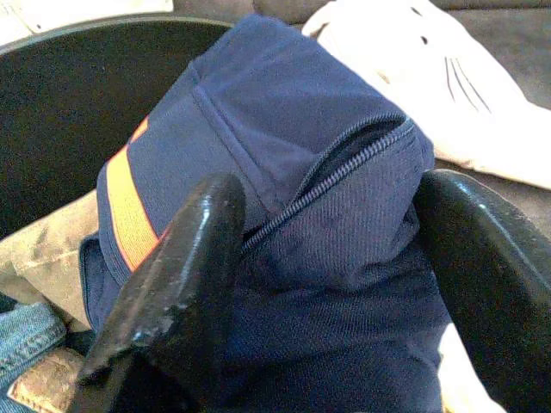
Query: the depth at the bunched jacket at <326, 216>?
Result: Around 3.3in.
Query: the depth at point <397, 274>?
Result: Around 3.7in.
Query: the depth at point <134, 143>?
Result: Around 6.5in.
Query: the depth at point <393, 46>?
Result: Around 17.2in.
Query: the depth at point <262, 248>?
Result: Around 3.6in.
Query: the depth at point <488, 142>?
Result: Around 16.7in.
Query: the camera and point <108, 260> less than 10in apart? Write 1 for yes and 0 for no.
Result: 1
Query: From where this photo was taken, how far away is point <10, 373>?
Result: The camera is 6.4in from point <10, 373>.
